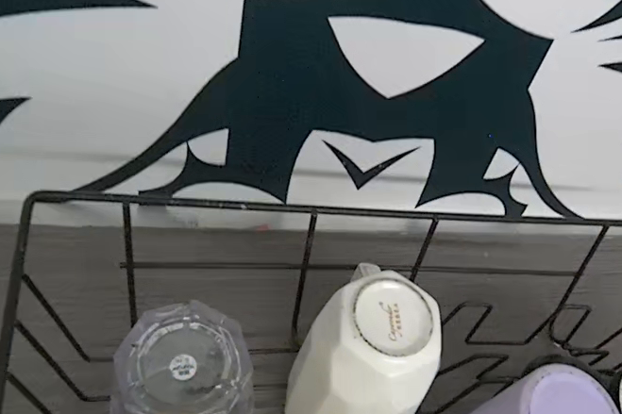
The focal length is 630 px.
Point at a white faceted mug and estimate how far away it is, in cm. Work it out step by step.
Location: (361, 377)
Opposite edges: (306, 337), (421, 401)
Size in pixels = √((421 - 306)² + (401 - 337)²) = 132 px
True size ≈ 7.1 cm
Depth = focal length × true size / size in pixels = 630 × 7.1 / 132 = 33.9 cm
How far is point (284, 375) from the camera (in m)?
0.458
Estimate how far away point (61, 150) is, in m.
0.447
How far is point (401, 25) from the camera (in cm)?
44.3
